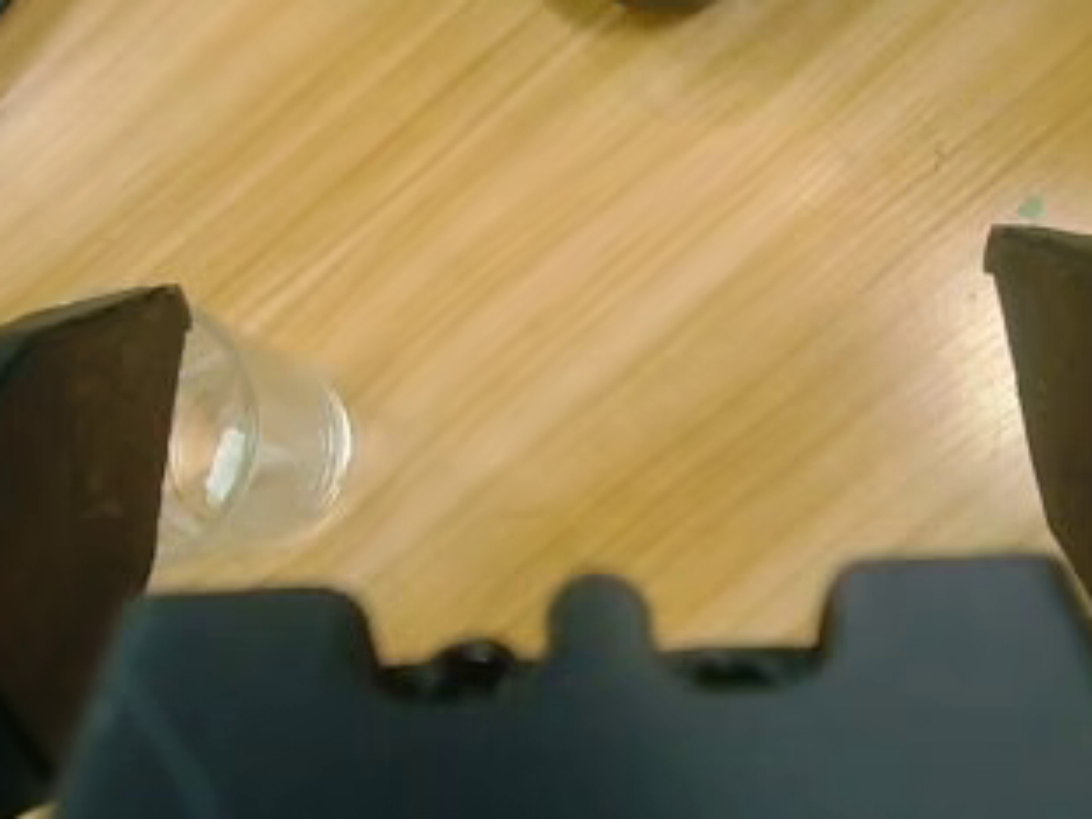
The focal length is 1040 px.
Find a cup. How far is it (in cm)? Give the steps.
Location: (264, 432)
Edge pixels: (244, 543), (276, 350)
Span in the image = √((276 − 244)² + (543 − 350)²) = 196 px
True span ≈ 5.8 cm
Depth = focal length × true span / span in the image = 1040 × 5.8 / 196 = 30.8 cm
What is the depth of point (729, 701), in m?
0.05
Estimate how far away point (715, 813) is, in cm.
4.7
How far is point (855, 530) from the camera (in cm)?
31.3
